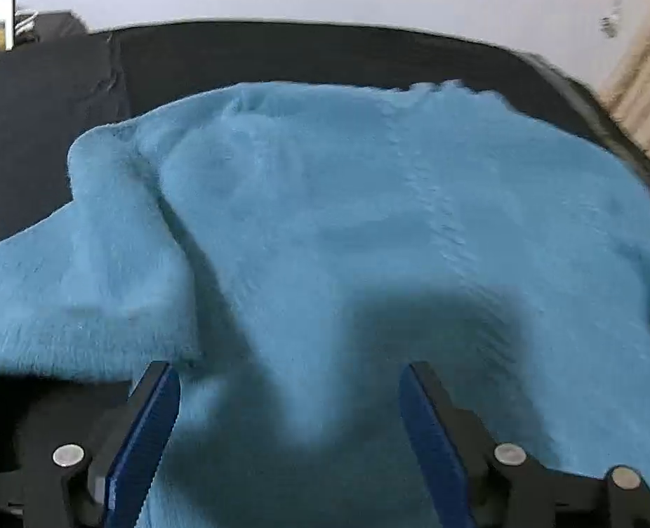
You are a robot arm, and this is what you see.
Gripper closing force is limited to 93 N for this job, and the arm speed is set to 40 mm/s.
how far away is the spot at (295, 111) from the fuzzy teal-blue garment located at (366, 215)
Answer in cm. 8.3
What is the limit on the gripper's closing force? The closing force is limited to 93 N.
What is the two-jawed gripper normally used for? It is used for grasping and holding objects.
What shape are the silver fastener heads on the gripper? They are round.
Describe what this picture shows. A soft blue piece of fabric lies loosely over a black surface, with the two jaws of a gripper at the bottom of the view.
